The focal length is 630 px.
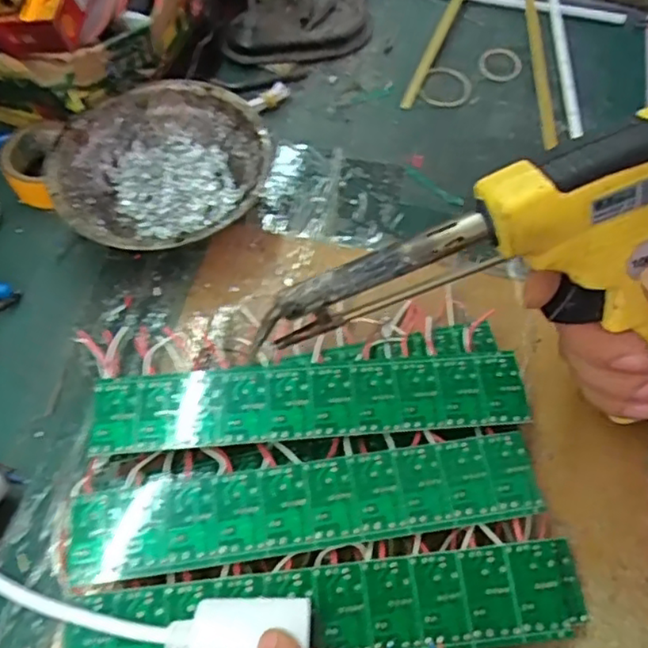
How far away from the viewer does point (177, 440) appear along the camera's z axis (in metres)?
0.288

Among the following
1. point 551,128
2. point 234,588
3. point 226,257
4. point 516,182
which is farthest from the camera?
point 551,128

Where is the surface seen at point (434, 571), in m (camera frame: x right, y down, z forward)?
(0.046, 0.104, 0.263)

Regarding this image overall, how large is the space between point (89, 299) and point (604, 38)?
421 mm

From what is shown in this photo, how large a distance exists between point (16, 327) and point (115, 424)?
0.367ft

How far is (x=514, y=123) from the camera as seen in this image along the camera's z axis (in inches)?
17.34

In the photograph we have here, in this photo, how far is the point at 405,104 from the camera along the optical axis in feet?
1.465

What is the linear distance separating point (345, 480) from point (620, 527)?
0.445 ft

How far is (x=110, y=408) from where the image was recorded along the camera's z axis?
0.970 ft

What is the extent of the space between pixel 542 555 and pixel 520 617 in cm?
2.7

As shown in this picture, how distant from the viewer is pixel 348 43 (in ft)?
1.545

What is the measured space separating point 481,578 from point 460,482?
4.1 cm

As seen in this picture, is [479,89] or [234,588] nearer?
[234,588]

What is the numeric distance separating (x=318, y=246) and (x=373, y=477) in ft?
0.516

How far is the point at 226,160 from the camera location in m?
0.408

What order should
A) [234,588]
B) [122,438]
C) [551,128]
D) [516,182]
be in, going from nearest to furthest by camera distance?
[516,182], [234,588], [122,438], [551,128]

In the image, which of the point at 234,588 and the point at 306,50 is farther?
the point at 306,50

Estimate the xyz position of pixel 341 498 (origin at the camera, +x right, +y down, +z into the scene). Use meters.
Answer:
(0.008, 0.077, 0.276)

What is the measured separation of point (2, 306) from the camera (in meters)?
0.358

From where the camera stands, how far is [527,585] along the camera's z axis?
262 mm

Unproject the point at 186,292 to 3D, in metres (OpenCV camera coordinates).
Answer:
(-0.081, -0.018, 0.370)

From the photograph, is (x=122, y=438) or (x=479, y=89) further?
(x=479, y=89)

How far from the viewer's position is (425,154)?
42.4cm
